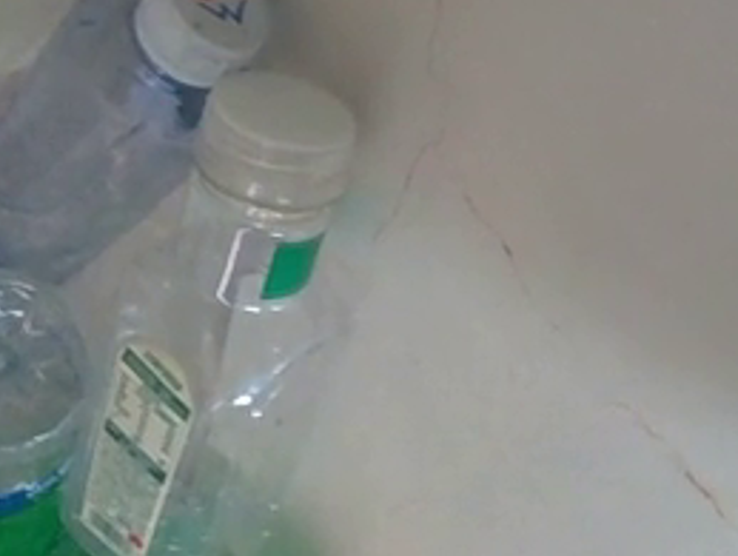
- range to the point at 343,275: 33.1 centimetres.
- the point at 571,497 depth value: 30.6 centimetres.
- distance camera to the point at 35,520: 41.4 centimetres.
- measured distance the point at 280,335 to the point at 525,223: 7.1 centimetres.
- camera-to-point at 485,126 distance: 28.3 centimetres.
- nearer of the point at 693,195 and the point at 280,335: The point at 693,195.
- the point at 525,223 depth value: 28.6 centimetres.
